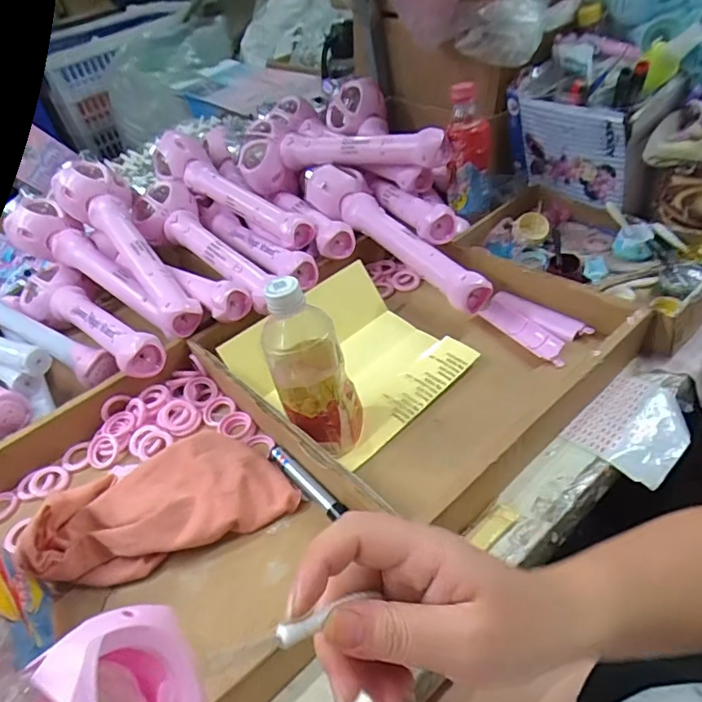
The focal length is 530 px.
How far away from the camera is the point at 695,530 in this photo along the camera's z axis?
1.078ft

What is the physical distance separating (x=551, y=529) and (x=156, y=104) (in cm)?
171.6

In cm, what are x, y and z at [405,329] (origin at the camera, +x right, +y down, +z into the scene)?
(6.7, -2.6, 64.8)

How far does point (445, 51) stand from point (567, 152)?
214 mm

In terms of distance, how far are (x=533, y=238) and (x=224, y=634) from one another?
1.990 ft

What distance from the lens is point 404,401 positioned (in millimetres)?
552

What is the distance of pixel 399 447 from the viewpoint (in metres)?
0.511

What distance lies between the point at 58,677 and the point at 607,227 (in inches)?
31.28

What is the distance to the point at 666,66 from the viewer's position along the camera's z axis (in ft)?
2.025

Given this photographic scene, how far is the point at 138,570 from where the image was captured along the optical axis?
0.452 m

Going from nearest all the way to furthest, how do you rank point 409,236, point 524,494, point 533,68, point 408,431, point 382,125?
1. point 524,494
2. point 408,431
3. point 409,236
4. point 533,68
5. point 382,125

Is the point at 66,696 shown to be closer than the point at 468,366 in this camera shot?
Yes

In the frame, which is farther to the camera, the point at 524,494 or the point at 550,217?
the point at 550,217

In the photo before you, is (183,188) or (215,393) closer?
(215,393)

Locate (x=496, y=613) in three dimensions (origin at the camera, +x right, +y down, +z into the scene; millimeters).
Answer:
(57, 104, 209)

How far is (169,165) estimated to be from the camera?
0.811m

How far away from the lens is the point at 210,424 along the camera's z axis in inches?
22.92

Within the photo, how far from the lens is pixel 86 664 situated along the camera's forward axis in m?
0.175

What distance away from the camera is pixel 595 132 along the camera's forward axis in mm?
655

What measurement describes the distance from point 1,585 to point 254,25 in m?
1.818

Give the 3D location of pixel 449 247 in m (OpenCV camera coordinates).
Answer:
(0.126, -0.132, 0.679)

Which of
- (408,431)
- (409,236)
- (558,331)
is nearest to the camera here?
(408,431)

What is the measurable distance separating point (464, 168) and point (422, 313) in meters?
0.217
